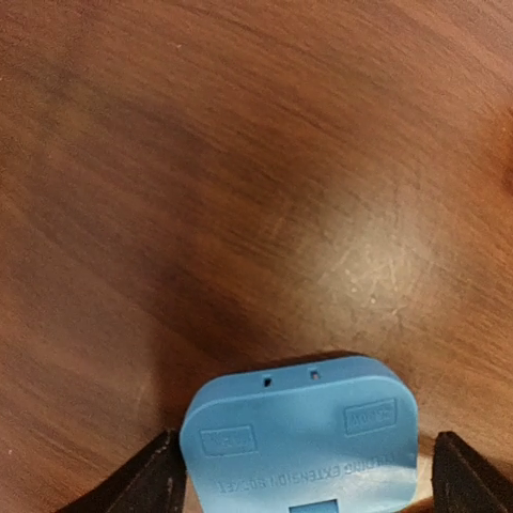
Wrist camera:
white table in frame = NO
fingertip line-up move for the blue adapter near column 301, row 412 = left: 0 centimetres, then up: 2 centimetres
